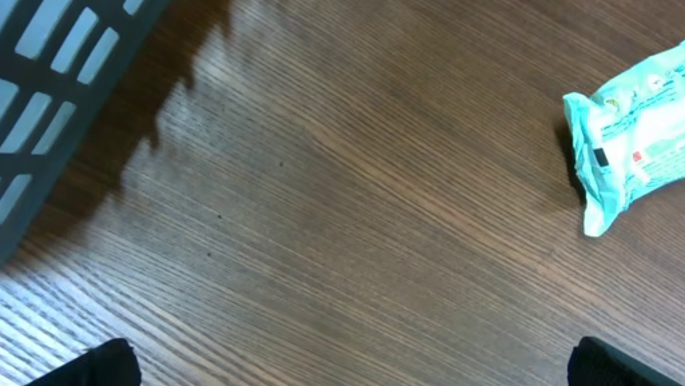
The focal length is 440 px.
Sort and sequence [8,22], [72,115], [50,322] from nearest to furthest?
[8,22] → [72,115] → [50,322]

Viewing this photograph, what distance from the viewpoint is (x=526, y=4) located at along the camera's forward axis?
0.26m

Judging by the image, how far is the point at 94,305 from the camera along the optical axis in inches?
9.56

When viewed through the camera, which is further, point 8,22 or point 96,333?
point 96,333

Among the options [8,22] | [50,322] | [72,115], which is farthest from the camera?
[50,322]

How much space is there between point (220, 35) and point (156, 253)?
0.419 ft

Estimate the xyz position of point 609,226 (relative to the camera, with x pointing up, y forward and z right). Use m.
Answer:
(-0.021, 0.260, 0.165)

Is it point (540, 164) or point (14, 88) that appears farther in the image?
point (540, 164)

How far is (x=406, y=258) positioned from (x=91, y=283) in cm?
17.8

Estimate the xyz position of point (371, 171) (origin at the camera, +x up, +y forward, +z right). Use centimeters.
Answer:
(1.2, 25.2, 1.7)

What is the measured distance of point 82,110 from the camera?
21.4 cm

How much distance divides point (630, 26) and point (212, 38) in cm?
25.2

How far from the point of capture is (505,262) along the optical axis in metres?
0.26

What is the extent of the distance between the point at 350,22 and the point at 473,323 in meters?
0.19

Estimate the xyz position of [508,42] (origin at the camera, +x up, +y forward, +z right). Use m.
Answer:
(0.090, 0.259, 0.099)

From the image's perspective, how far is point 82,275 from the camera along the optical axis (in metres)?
0.24

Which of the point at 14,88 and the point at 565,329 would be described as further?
the point at 565,329

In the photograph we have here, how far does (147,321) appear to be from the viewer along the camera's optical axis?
0.24 meters

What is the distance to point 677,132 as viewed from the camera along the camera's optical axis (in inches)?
9.16

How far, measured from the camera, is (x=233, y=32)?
250 millimetres

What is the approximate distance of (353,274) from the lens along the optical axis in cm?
25.0

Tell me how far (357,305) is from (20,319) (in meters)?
0.19

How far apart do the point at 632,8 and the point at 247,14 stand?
0.23 m
